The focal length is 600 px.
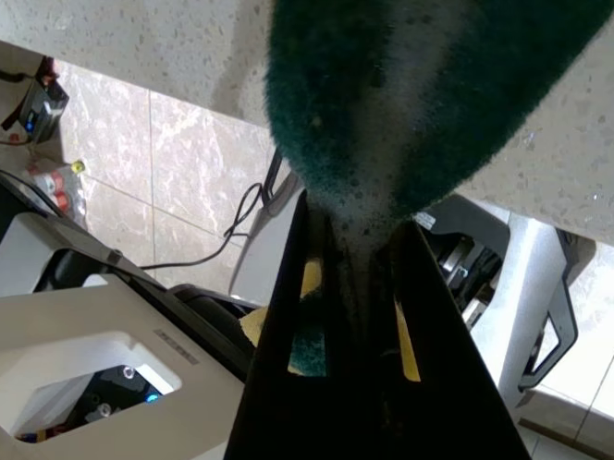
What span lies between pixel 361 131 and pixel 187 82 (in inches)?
8.95

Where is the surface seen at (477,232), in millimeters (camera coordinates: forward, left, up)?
(959, -273, -3)

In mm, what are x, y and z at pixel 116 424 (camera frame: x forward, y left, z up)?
(313, 102, -104)

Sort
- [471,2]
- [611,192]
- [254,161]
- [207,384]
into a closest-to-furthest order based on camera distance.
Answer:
1. [471,2]
2. [611,192]
3. [207,384]
4. [254,161]

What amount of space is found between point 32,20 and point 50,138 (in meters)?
1.585

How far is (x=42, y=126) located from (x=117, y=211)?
337 mm

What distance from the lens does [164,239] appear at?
5.573 ft

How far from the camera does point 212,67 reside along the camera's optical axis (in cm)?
29.1

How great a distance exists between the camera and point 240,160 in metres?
1.427

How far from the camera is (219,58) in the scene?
28.5 centimetres

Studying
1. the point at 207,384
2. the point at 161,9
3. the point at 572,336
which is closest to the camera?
the point at 161,9

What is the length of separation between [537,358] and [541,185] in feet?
2.831

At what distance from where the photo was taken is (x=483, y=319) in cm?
99.2

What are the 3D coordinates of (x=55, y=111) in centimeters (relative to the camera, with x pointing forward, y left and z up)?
(170.9, 73.9, 34.8)

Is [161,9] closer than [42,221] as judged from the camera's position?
Yes

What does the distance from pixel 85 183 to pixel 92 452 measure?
1639 mm

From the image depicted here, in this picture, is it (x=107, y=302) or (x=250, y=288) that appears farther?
(x=250, y=288)

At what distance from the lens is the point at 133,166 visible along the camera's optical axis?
64.89 inches

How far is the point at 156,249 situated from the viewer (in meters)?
1.739

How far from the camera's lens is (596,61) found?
0.646 ft

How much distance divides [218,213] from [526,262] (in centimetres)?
84.7

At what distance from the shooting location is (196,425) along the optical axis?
0.359 meters

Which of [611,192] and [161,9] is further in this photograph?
[161,9]
